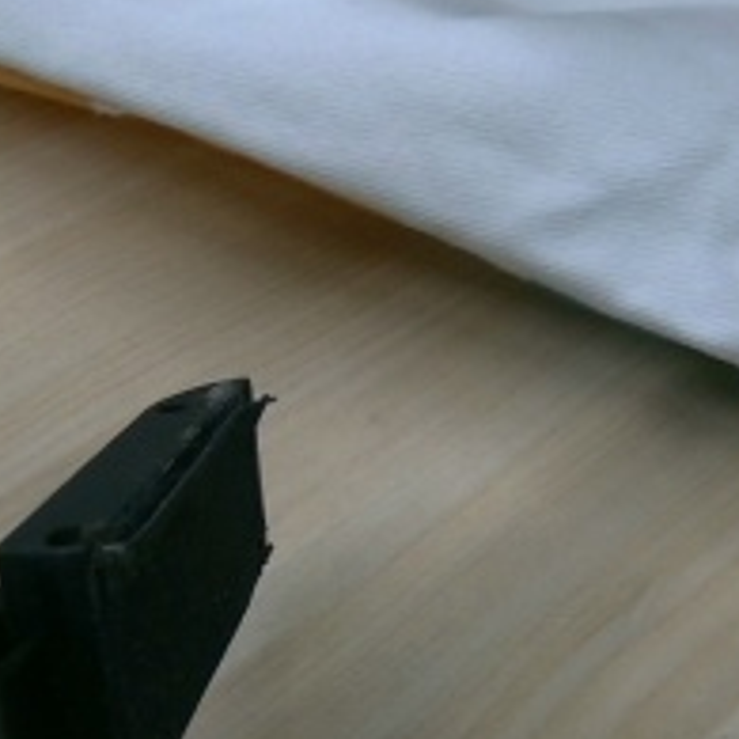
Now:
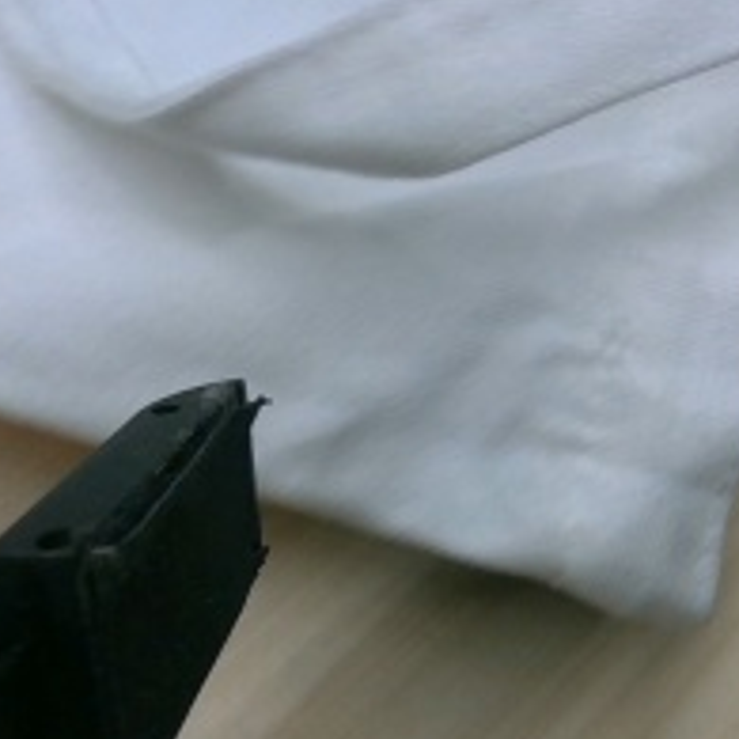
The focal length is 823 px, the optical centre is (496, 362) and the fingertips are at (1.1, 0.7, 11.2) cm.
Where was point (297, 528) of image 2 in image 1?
[525, 299]
